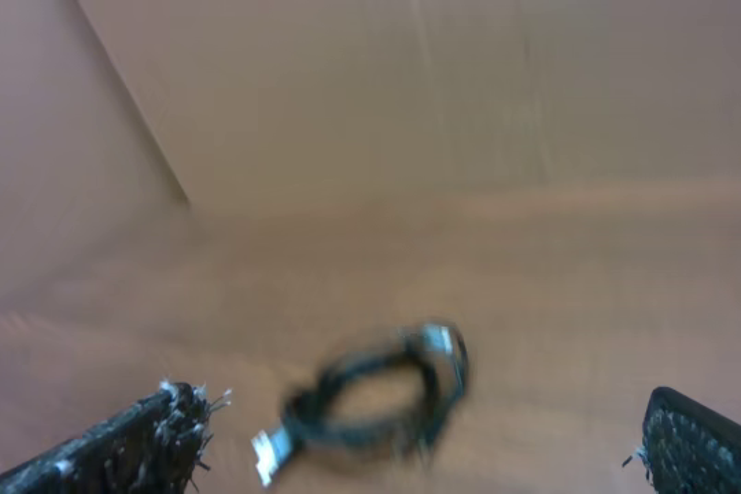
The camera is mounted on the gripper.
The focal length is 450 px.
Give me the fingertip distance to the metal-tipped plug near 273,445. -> Approx. 31 cm
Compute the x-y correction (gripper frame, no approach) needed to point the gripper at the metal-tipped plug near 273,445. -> Left by 12 cm / down by 22 cm
